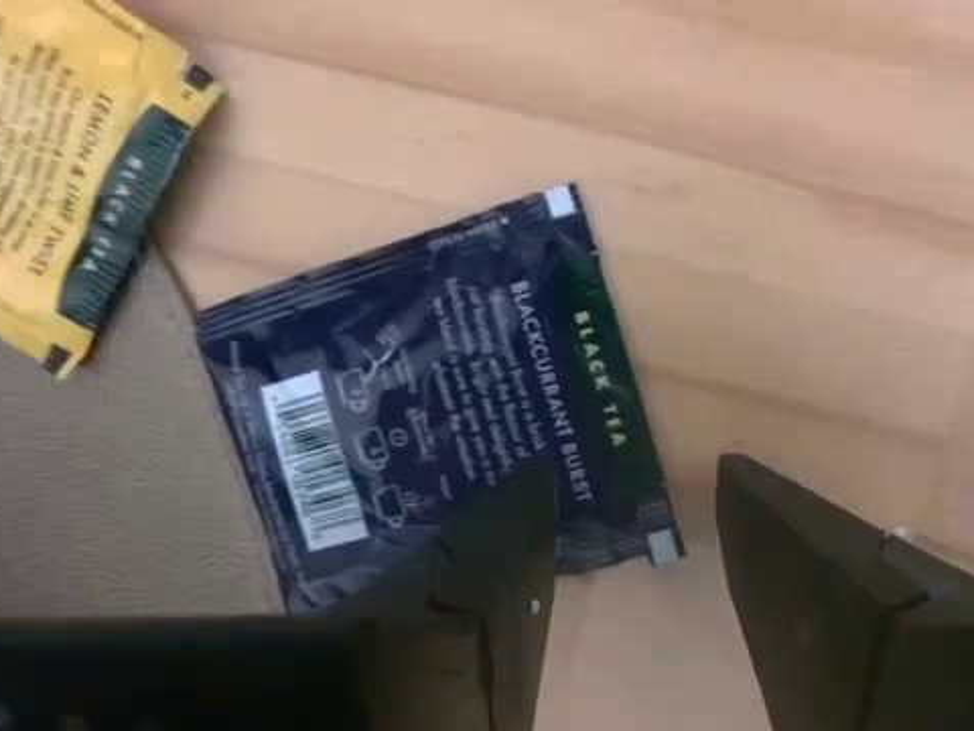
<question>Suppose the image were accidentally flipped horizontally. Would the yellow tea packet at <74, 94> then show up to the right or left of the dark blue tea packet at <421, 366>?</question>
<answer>right</answer>
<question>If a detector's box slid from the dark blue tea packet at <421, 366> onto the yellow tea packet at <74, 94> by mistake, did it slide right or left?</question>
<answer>left</answer>
